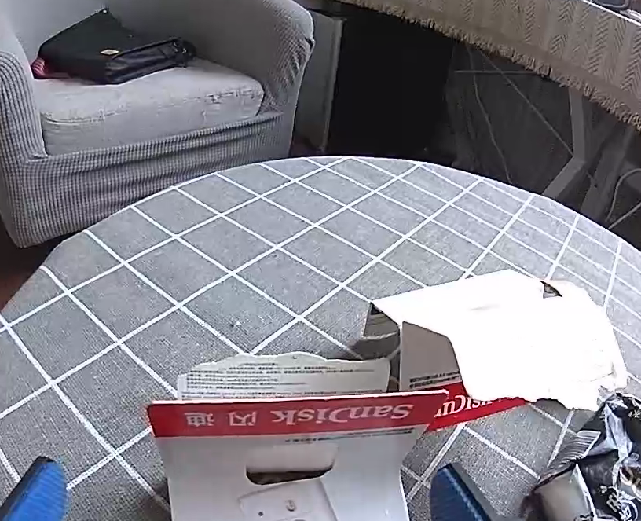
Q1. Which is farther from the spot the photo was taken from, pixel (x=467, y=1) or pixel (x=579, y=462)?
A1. I think pixel (x=467, y=1).

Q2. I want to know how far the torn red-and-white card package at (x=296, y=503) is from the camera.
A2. Somewhere near 13.7 cm.

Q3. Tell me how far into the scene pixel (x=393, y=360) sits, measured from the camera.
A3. The depth is 19.4 cm.

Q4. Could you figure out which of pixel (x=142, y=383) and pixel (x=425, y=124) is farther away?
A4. Farther: pixel (x=425, y=124)

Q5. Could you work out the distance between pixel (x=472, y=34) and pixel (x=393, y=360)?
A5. ~102.9 cm

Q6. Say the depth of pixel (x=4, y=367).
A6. Estimated at 15.6 cm.

